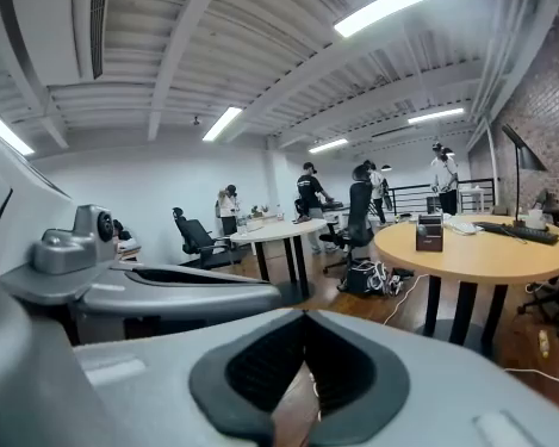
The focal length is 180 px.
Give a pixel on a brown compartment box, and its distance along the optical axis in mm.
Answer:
(430,233), 535 mm

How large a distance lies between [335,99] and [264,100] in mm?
1566

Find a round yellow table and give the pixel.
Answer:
(483,253)

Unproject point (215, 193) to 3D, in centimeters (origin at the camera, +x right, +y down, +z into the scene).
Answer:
(-149.3, -68.0, 408.8)

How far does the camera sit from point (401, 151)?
4186 millimetres

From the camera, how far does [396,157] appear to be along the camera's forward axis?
4.322m

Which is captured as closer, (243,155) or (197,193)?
(197,193)

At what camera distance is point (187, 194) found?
12.195 ft

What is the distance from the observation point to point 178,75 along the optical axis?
2017 millimetres

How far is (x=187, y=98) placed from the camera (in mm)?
2605

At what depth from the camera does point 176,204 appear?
3581mm

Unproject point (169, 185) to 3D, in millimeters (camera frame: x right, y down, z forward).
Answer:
(-2287, -774, 3487)

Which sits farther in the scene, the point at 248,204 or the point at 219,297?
the point at 248,204

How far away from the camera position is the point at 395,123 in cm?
396.4

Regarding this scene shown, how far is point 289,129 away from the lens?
14.883 feet

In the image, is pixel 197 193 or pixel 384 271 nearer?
pixel 384 271

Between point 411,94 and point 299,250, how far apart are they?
11.361 feet

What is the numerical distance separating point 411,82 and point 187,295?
162.69 inches

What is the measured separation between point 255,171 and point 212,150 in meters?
1.215
